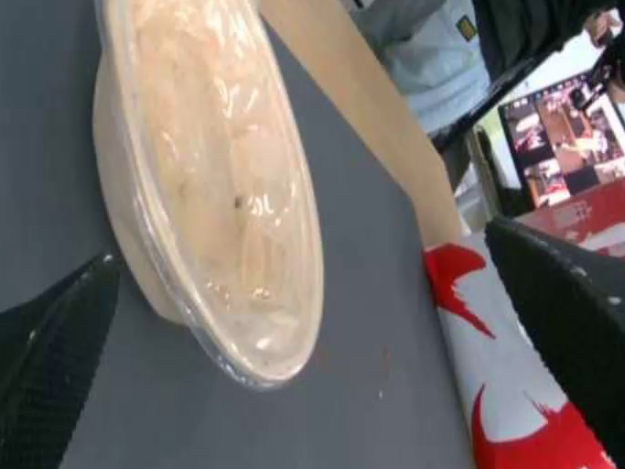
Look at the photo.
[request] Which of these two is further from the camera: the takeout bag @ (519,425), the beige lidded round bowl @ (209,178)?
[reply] The takeout bag.
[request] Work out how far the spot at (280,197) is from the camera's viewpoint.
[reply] 27.7 centimetres.
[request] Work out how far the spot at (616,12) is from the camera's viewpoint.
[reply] 123.3 centimetres.
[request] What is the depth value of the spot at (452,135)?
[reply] 161.8 centimetres.
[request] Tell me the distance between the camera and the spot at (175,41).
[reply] 25.4 centimetres.
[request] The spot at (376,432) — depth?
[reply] 40.5 centimetres.
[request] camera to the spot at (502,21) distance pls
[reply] 119.1 centimetres.
